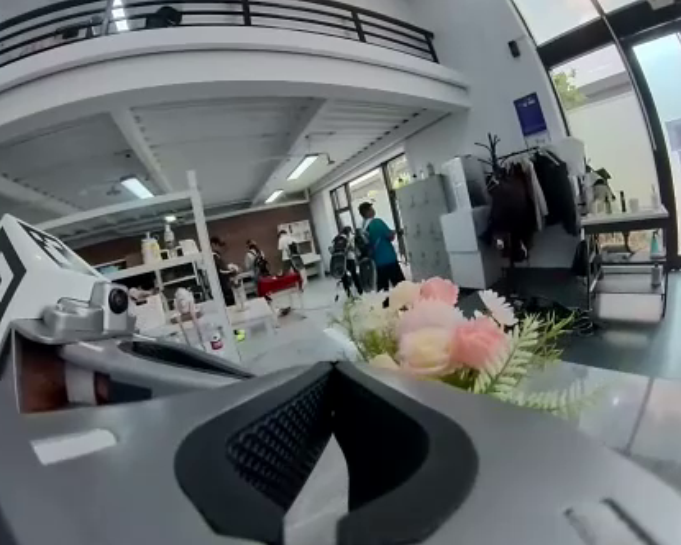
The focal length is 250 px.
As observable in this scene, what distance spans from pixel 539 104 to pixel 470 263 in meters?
2.050

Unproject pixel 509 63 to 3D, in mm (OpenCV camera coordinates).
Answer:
(2028, -2403, 1986)

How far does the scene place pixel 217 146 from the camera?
2.952 meters

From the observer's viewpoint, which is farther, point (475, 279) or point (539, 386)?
point (475, 279)

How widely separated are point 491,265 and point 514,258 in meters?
0.562

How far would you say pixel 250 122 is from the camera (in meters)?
2.591

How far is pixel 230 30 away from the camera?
127.5 centimetres

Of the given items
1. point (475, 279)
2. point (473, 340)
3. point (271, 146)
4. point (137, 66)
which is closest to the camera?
point (473, 340)

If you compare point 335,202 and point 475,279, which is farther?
point 335,202

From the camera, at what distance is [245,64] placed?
144.0cm

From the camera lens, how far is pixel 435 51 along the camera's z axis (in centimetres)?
270.4

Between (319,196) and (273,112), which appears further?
(319,196)

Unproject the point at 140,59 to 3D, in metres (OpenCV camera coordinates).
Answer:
(-1.430, -1.454, 1.076)

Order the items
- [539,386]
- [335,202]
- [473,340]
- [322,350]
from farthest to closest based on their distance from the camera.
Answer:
[335,202] → [322,350] → [539,386] → [473,340]

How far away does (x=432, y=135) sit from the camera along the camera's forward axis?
11.114 ft

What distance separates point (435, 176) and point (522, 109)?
1385 millimetres

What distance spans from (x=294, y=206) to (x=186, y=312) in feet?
11.769

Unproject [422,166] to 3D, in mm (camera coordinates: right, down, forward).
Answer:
(1371, -1733, 3769)

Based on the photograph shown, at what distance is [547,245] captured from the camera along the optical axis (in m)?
2.362

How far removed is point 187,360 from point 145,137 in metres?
3.272

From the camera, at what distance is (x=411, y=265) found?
13.248ft

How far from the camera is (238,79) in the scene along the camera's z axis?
143.9 centimetres

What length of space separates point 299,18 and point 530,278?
3.905m
